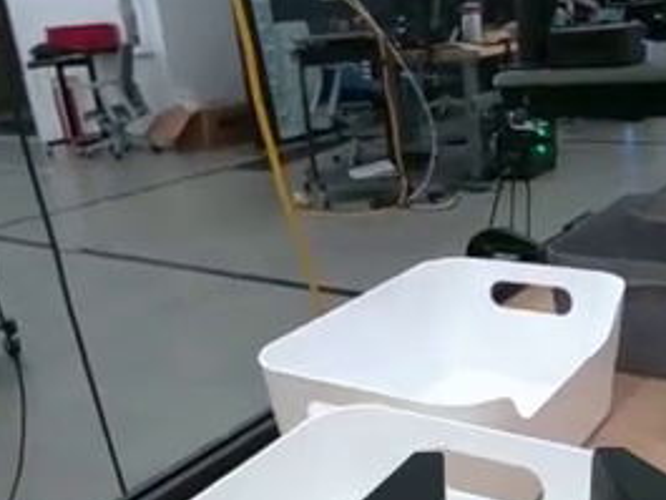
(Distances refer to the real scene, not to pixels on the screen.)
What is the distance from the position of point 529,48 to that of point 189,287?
2.716 m

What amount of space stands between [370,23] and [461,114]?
2.777 ft

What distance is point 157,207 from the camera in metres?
5.379

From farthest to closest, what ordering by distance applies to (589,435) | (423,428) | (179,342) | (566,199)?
(566,199)
(179,342)
(589,435)
(423,428)

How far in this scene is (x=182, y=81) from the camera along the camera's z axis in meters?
6.545

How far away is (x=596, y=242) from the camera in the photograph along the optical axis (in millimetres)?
657

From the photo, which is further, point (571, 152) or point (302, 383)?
point (571, 152)

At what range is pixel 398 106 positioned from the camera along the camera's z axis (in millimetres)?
5070

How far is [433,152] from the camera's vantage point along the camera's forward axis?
500.2 centimetres

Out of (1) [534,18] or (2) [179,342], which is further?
(2) [179,342]

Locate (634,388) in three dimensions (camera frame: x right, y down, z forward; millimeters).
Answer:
(197, 89, 507)

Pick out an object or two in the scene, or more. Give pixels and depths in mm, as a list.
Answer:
- white tray [305,498]: 327 mm

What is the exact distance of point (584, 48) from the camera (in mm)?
1175

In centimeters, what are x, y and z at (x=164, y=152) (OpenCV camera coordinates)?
(-131.9, -76.7, 686.1)

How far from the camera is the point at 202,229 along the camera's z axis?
4.693 meters

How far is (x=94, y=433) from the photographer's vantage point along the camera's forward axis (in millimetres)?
2446

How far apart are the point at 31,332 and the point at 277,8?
2462 mm

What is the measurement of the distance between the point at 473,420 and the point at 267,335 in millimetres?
2726
